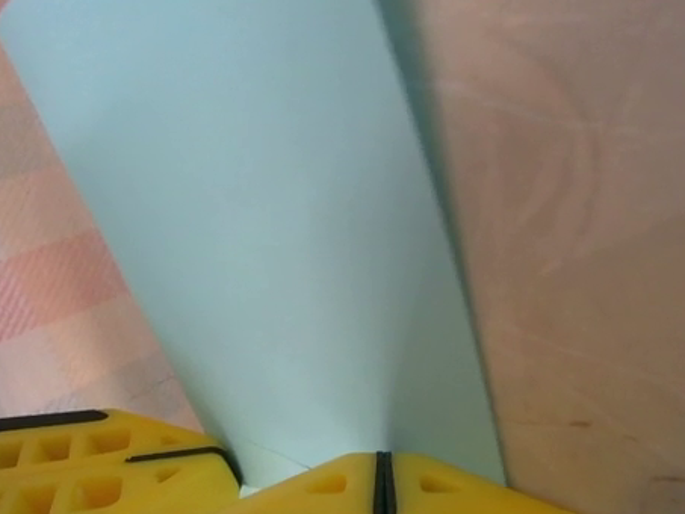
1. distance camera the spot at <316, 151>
approximately 7.9 cm
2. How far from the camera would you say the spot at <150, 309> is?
approximately 14.2 cm
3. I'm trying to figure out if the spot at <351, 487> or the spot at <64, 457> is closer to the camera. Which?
the spot at <351, 487>
